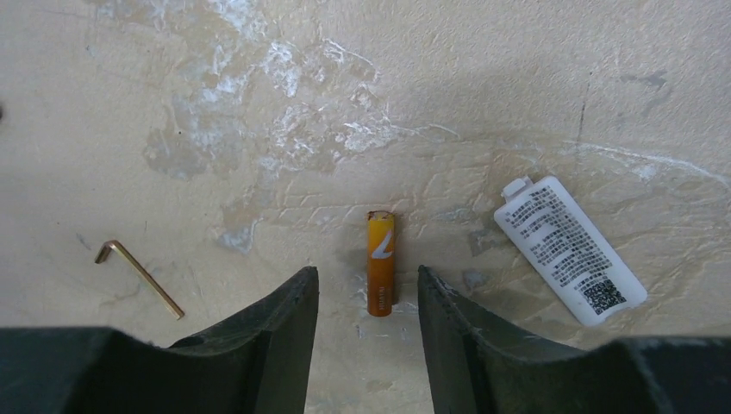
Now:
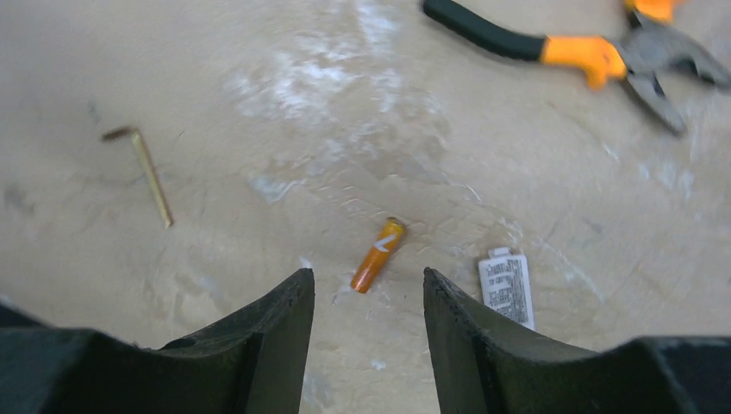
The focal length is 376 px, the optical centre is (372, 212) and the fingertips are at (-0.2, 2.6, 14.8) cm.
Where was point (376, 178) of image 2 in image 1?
[326, 174]
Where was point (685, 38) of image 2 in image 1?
out of view
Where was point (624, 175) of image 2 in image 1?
out of view
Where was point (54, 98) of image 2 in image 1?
[56, 244]
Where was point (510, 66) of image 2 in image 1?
out of view
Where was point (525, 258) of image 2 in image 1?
[556, 179]
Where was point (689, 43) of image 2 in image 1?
out of view
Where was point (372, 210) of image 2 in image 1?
[342, 212]
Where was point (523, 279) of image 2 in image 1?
[569, 209]
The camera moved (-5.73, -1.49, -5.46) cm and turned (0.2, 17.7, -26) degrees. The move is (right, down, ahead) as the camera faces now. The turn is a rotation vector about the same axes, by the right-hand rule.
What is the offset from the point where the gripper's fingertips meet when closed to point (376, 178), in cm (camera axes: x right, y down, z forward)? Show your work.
In image 1: (326, 174)
Lens distortion: small
Without the rotation = (326, 174) rotated by (-0.2, -17.7, 26) degrees = (228, 127)
Shift in x = 228 - 376 = -148 px
Pixels from centre = 228 - 372 = -144 px
Depth = (focal length * move right - pixels from centre * move ahead) / shift = (376 * (-5.73) - (-144) * (-5.46)) / (-148) = (-2154.48 - 786.24) / (-148) = -2940.72 / (-148) = 19.9 cm
Right of the camera = (x - centre x) * depth / focal length = (376 - 372) * 19.9 / 376 = 0.2 cm
Down from the camera = (y - centre y) * depth / focal length = (178 - 212) * 19.9 / 376 = -1.8 cm
From the fingertips = (right, down, depth) - fingertips = (0.2, -1.8, 19.9) - (-0.2, 2.6, 14.8) = (0.4, -4.4, 5.1) cm
If I closed now, would that point be between the fingertips? no
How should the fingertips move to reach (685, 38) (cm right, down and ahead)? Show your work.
In image 1: out of view, so can't triangulate
Depth by eye: about 16.2 cm
Right of the camera: about 13.7 cm
Down from the camera: about -7.6 cm
From the fingertips = (right, down, depth) - fingertips = (13.7, -7.6, 16.2) - (-0.2, 2.6, 14.8) = (13.9, -10.2, 1.4) cm
If I closed now, would that point be between the fingertips? no
